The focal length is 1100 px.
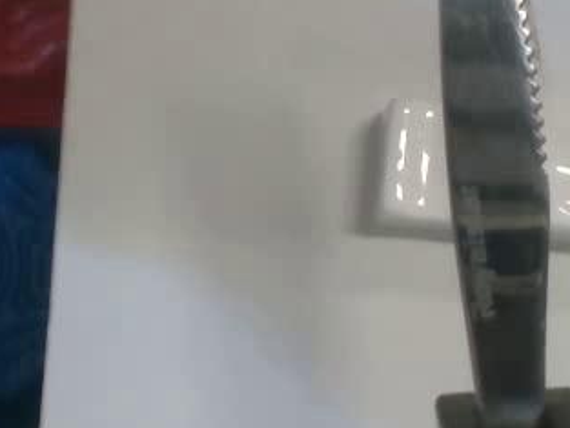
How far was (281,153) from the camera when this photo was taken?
0.989 feet

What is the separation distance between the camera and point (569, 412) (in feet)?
0.541

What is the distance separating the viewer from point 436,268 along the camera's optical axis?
0.293 metres

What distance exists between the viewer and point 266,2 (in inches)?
12.15

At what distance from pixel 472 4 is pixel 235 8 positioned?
17.0 centimetres

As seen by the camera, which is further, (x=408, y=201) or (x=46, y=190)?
(x=46, y=190)

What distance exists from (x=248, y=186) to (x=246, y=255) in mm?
19

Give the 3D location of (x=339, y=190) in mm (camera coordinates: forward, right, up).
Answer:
(298, 15, 6)

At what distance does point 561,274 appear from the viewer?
28.9 centimetres

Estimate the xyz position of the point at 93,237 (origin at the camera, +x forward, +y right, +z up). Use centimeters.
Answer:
(30.2, -5.2, -0.7)

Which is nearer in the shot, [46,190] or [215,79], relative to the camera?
[215,79]

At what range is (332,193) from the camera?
0.979ft

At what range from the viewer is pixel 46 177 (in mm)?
532

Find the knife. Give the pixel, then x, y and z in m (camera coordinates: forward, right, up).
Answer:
(490, 181), at (0.155, 0.029, 0.005)

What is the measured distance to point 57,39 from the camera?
21.05 inches

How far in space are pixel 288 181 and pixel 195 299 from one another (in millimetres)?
41

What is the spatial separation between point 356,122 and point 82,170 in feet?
0.250

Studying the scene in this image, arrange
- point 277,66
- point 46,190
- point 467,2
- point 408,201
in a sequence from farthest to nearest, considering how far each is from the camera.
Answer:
point 46,190
point 277,66
point 408,201
point 467,2
